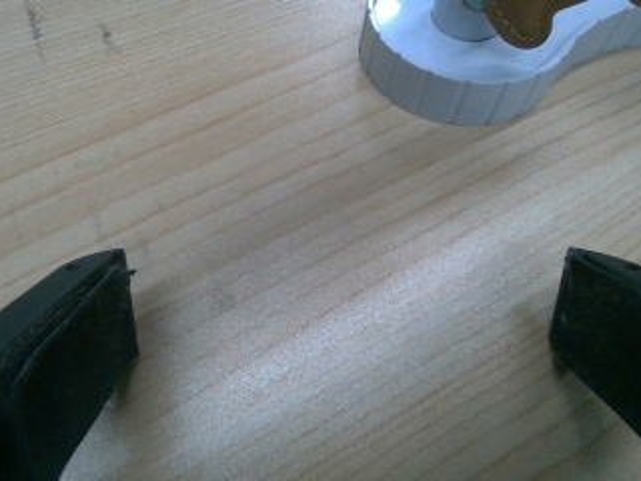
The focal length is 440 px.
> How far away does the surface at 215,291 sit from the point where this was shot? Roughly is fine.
100 mm.
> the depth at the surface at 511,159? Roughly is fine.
121 mm.
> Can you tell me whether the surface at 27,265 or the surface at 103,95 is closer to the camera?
The surface at 27,265.
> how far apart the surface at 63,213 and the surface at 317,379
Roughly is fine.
77 mm.
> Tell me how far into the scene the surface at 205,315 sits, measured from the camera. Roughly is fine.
98 mm.
